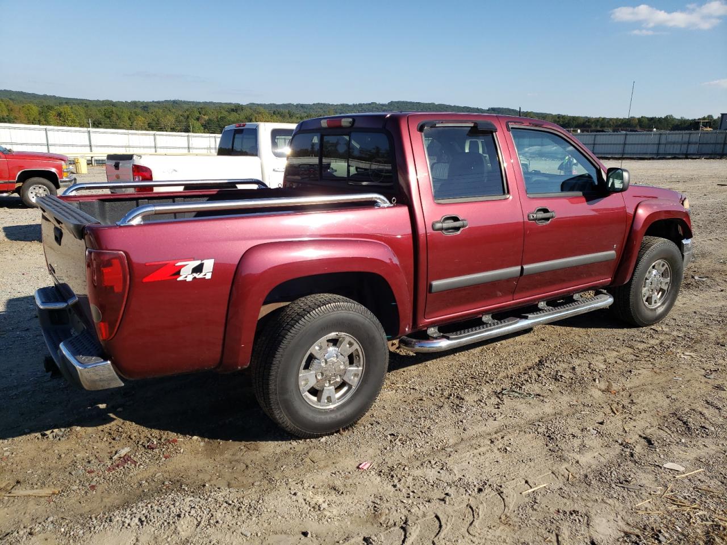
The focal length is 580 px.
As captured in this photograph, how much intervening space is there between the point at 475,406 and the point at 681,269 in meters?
3.10

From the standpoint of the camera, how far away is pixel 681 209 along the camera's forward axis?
5.65 metres

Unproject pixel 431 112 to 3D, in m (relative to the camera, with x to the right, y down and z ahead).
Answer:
(0.50, -1.17, 4.20)

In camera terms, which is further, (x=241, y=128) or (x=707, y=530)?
(x=241, y=128)

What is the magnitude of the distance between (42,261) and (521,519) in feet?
24.7

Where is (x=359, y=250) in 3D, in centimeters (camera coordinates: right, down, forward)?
(-2, -14, 357)

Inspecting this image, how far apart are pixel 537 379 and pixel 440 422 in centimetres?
111

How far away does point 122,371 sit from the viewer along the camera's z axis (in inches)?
121

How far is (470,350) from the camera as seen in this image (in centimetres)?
516

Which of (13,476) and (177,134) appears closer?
(13,476)

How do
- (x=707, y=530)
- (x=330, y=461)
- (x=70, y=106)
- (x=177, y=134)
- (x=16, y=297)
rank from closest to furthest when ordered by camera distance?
1. (x=707, y=530)
2. (x=330, y=461)
3. (x=16, y=297)
4. (x=177, y=134)
5. (x=70, y=106)

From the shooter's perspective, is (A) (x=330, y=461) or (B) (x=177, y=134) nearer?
(A) (x=330, y=461)

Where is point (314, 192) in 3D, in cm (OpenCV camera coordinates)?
(-40, -66, 475)

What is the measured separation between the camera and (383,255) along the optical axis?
366 cm

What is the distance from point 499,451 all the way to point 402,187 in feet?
5.87

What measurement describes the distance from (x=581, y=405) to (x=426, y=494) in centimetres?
163

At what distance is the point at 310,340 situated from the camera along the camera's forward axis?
11.1ft

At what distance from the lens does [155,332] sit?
10.0 feet

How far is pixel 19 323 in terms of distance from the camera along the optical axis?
18.0ft

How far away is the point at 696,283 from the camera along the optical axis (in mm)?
7359

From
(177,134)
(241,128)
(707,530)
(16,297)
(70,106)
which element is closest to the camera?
(707,530)

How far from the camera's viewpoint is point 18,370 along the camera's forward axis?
4.46 m

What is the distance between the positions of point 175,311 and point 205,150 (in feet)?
116
